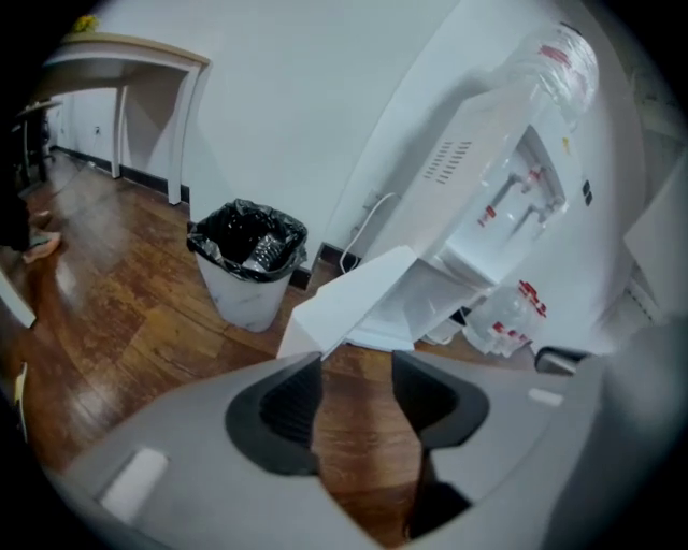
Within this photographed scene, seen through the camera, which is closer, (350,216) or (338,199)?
(338,199)

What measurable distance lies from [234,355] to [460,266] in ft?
1.91

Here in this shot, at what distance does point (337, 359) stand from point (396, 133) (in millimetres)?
805

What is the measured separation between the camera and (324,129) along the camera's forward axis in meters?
0.31

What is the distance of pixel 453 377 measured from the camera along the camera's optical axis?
4.8 cm

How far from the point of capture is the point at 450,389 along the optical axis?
44 millimetres

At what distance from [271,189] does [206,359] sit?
1.589 ft

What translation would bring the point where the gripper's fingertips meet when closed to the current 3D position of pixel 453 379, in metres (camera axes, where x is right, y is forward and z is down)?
(0.031, -0.063, -0.014)

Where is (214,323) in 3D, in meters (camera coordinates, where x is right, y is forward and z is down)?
(-0.381, 0.370, 0.146)

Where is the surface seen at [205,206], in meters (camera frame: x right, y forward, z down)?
(-0.478, 0.415, -0.222)

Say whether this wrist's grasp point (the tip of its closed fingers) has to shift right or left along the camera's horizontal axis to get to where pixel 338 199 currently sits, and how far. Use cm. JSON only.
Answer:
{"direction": "left", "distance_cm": 3.6}

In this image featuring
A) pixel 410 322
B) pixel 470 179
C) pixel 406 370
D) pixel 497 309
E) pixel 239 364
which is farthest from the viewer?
pixel 497 309

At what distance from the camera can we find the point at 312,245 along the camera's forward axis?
1.656ft

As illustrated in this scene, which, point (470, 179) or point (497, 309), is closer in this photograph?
point (470, 179)

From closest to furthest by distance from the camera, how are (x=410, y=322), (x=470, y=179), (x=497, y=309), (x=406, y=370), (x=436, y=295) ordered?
(x=406, y=370) → (x=470, y=179) → (x=436, y=295) → (x=410, y=322) → (x=497, y=309)

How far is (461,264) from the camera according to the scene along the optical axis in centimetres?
28.9

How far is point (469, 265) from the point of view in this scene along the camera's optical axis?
282mm

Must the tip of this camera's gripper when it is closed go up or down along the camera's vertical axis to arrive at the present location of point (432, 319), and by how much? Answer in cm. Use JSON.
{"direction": "down", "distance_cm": 11.0}

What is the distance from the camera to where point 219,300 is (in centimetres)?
32.2

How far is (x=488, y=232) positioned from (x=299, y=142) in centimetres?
49.3

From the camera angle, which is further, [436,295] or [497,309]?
[497,309]

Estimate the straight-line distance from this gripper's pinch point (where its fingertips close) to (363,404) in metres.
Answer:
0.44

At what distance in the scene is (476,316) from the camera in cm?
87.1

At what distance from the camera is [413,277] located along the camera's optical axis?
1.922 feet

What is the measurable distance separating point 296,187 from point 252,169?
139 mm

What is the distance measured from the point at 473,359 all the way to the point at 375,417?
77.0 cm

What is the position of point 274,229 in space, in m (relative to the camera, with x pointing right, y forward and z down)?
(-0.194, 0.395, -0.114)
